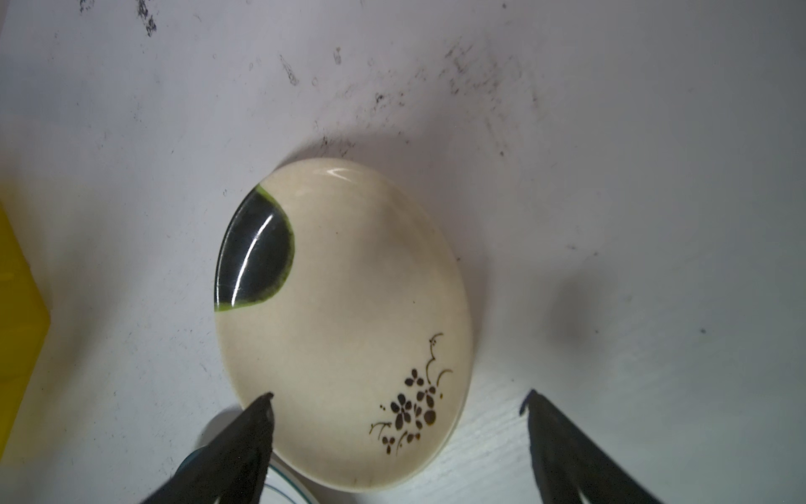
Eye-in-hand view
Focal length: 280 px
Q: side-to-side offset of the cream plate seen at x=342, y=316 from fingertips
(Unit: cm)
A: Left 3.0 cm.
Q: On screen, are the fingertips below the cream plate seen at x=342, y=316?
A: Yes.
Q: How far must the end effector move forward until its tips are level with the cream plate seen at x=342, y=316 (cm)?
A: 6.0 cm.
